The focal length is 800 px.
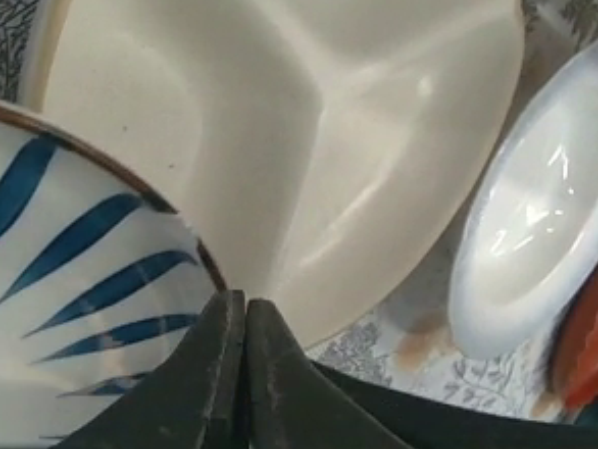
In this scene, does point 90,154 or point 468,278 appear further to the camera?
point 468,278

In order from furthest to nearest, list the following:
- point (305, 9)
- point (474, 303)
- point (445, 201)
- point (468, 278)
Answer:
point (474, 303)
point (468, 278)
point (445, 201)
point (305, 9)

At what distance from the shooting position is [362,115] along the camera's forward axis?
30.9 cm

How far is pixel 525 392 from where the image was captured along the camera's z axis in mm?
624

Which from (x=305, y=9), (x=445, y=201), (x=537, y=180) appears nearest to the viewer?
(x=305, y=9)

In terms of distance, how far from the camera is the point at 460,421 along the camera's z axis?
0.188 metres

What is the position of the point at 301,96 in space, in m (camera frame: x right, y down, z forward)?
(0.000, -0.040, 0.248)

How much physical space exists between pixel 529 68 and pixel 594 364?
372 mm

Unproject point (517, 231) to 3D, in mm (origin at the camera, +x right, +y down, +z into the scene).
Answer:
(123, 4, 461)

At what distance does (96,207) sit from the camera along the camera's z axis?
0.179 meters

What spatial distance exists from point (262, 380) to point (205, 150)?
0.548 ft

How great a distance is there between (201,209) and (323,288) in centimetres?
6.9

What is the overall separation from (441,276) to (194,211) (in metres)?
0.214

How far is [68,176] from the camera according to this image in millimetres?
171

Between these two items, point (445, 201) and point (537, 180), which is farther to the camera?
point (537, 180)

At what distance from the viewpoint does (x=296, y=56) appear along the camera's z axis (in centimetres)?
23.7

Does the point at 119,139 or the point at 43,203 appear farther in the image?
the point at 119,139

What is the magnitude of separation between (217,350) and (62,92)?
102 millimetres

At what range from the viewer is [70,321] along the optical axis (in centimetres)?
19.7

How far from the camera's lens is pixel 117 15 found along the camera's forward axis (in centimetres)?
20.2

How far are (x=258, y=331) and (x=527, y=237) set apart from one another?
1.224 feet

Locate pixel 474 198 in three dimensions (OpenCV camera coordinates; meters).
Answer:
(0.075, -0.011, 0.348)

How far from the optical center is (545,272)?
468 mm
